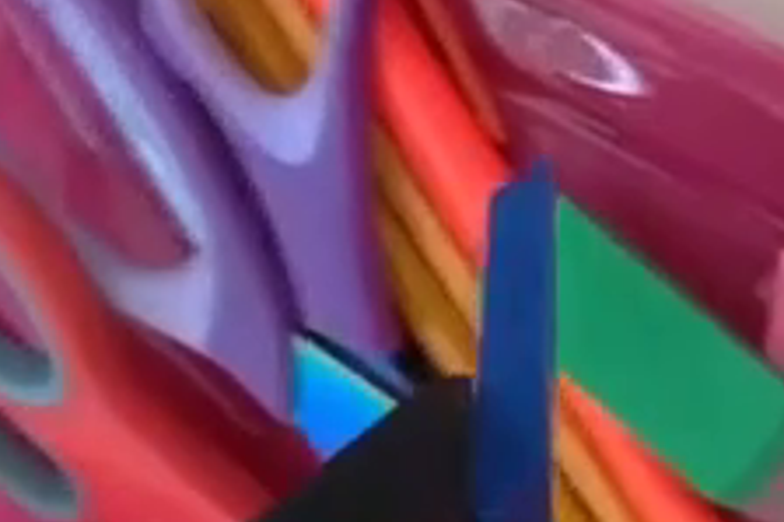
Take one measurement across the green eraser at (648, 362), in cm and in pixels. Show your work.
Real size ≈ 1.9 cm
Endpoints: (608, 408), (699, 305)
Size in pixels = √((699 - 608)² + (408 - 305)²) = 137 px
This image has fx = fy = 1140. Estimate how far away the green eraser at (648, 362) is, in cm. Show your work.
Depth = focal length × real size / size in pixels = 1140 × 1.9 / 137 = 15.8 cm
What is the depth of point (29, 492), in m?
0.191
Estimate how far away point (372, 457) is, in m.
0.086
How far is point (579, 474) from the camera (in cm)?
16.2
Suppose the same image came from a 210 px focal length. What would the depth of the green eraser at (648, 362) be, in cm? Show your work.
Depth = focal length × real size / size in pixels = 210 × 1.9 / 137 = 2.9 cm
